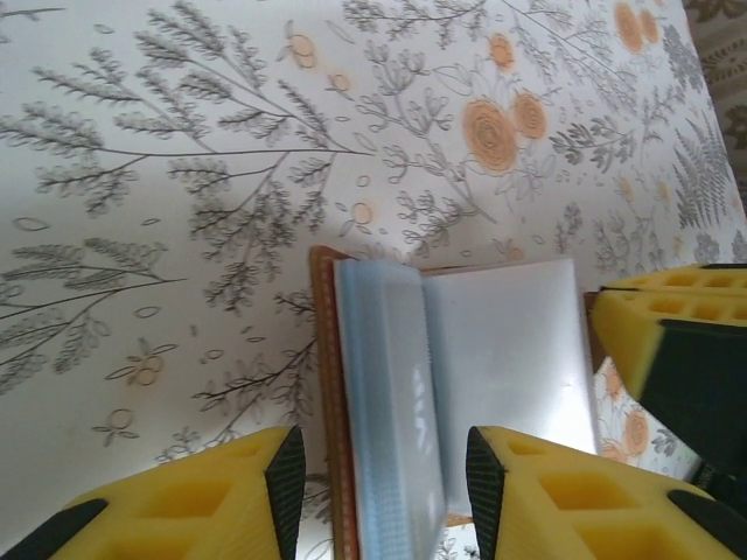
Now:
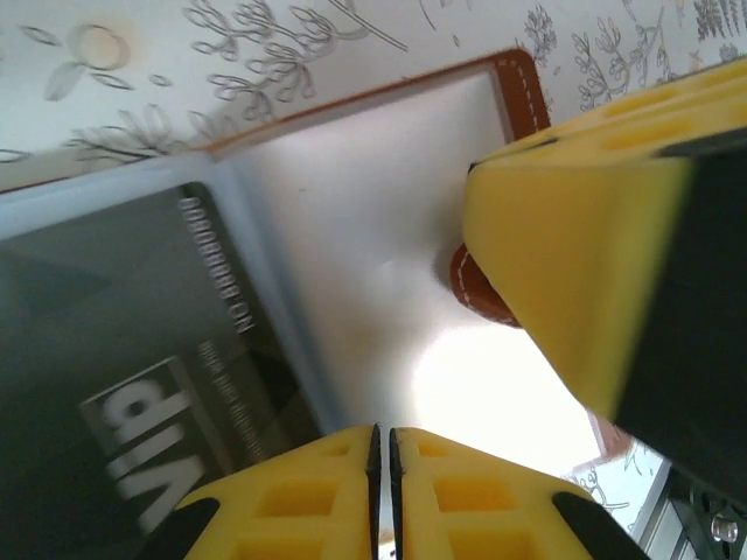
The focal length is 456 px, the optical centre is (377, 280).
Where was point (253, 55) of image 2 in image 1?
[423, 221]
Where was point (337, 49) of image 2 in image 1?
[462, 221]
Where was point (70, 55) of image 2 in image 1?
[350, 216]
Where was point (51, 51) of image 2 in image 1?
[344, 214]
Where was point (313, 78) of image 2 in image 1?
[449, 236]
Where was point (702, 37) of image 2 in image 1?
[683, 227]
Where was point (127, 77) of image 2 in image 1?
[370, 228]
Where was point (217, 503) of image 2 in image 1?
on the gripper
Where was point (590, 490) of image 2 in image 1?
hidden
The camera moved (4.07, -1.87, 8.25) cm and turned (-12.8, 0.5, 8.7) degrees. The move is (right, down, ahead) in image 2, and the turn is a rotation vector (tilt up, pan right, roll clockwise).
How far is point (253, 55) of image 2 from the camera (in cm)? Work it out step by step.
Match in image 1: (423, 221)
Lens distortion: small
Without the rotation = (423, 221) rotated by (12.8, -0.5, -8.7) degrees = (403, 106)
Parallax in x = 403 - 253 = 150 px
Pixels from centre = 403 - 377 = 26 px
Depth = (focal length × move right - pixels from centre × move ahead) / parallax = (456 × 4.07 - 26 × 8.25) / 150 = (1855.92 - 214.5) / 150 = 1641.42 / 150 = 10.9 cm
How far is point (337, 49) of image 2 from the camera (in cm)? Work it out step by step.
Match in image 1: (462, 221)
Lens distortion: small
Without the rotation = (462, 221) rotated by (12.8, -0.5, -8.7) degrees = (444, 100)
Parallax in x = 444 - 337 = 107 px
Pixels from centre = 444 - 377 = 67 px
Depth = (focal length × move right - pixels from centre × move ahead) / parallax = (456 × 4.07 - 67 × 8.25) / 107 = (1855.92 - 552.75) / 107 = 1303.17 / 107 = 12.2 cm
